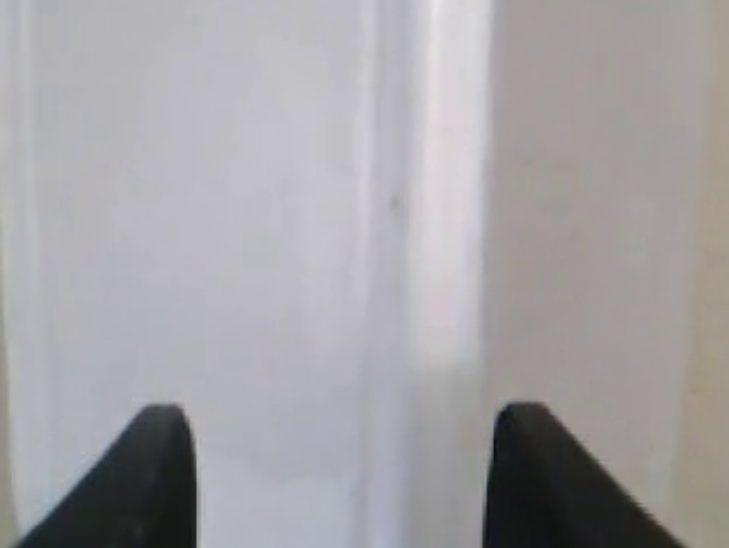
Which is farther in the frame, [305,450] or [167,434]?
[305,450]

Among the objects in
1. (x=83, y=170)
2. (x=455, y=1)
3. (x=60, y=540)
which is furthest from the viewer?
(x=83, y=170)

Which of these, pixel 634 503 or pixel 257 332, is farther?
pixel 257 332

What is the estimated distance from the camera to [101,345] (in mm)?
219

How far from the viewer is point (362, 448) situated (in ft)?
0.518

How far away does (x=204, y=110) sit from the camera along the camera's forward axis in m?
0.179

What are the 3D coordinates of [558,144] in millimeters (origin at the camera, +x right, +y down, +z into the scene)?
(34, -23, 199)

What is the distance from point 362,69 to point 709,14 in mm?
60

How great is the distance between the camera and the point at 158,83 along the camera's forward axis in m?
0.189

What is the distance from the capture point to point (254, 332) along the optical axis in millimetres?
176

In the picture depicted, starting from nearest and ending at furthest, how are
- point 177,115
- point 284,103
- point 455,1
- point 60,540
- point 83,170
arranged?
point 60,540, point 455,1, point 284,103, point 177,115, point 83,170

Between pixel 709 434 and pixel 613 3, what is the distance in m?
0.072

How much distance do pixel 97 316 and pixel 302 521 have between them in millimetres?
69

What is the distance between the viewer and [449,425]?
0.145 m

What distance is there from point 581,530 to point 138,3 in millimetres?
131

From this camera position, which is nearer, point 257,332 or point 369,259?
point 369,259

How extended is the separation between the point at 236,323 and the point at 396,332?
0.041m

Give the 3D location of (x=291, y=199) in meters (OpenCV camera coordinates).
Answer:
(-0.011, -0.011, 0.163)

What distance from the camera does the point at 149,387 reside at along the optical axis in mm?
207

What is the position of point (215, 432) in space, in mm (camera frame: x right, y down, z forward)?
(-25, 26, 191)

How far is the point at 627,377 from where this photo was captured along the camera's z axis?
19.6cm

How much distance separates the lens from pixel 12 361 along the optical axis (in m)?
0.251
